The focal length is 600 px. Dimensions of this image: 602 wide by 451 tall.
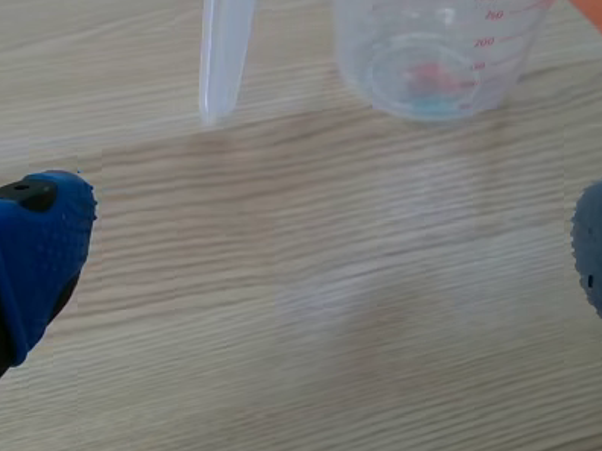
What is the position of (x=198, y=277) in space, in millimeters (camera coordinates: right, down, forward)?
(-35, 17, 203)

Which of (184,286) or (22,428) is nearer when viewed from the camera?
(22,428)

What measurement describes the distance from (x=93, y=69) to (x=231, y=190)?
102mm

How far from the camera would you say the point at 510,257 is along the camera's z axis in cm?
20.7

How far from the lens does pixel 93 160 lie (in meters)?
0.24

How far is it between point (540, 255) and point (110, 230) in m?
0.15

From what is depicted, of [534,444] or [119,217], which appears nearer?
[534,444]

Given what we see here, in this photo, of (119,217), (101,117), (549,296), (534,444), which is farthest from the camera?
(101,117)

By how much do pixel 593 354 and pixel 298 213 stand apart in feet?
0.35

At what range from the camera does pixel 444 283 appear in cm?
20.1

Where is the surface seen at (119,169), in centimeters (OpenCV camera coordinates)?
(-7.2, -2.2, 23.2)

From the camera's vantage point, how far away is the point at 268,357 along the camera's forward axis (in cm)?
18.5

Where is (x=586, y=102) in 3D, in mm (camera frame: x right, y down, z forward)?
(120, -52, 254)

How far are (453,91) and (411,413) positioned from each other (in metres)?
0.12

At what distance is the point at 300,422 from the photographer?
0.567 ft

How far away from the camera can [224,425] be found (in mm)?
172

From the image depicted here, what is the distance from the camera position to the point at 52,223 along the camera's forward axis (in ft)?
0.31

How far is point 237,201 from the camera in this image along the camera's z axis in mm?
222

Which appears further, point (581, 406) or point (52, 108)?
point (52, 108)

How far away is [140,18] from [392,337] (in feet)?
0.68

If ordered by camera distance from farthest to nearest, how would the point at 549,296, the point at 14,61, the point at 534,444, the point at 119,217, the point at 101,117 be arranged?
the point at 14,61 > the point at 101,117 > the point at 119,217 > the point at 549,296 > the point at 534,444

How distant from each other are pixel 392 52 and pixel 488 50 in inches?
1.30

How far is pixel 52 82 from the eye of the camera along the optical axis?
10.42 inches
